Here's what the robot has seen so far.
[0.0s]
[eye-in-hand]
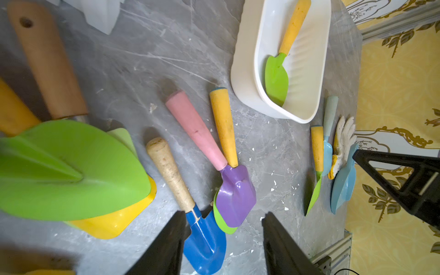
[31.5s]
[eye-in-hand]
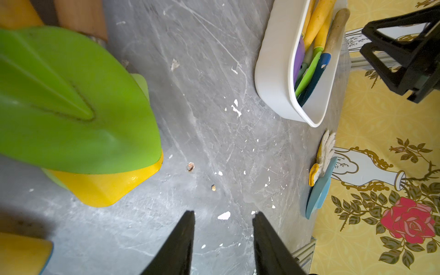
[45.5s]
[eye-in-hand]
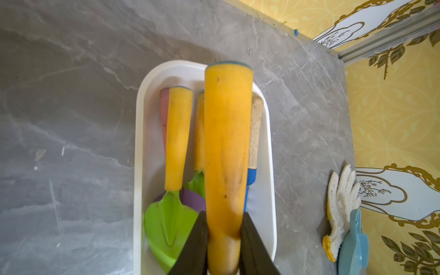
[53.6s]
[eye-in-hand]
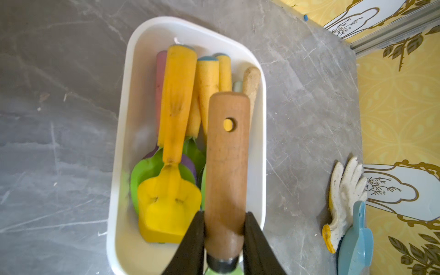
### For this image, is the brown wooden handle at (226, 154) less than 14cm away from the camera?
Yep.

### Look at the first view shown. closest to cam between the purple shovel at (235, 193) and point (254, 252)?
The purple shovel at (235, 193).

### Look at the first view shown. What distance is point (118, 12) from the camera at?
14.8cm.

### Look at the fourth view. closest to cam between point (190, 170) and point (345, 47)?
Point (190, 170).

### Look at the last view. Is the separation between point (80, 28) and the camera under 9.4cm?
Nope.

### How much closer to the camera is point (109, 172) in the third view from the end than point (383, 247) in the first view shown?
41.2cm.

